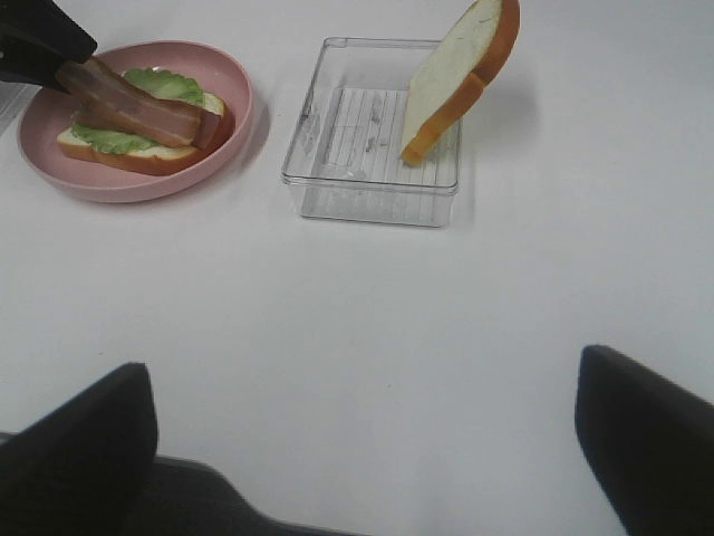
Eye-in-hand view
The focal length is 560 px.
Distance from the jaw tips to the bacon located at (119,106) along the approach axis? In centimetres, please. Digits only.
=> 39.3
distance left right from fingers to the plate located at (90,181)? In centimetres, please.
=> 21.9 to the left
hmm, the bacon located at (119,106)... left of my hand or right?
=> left
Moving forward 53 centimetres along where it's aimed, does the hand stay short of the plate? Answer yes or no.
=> No.
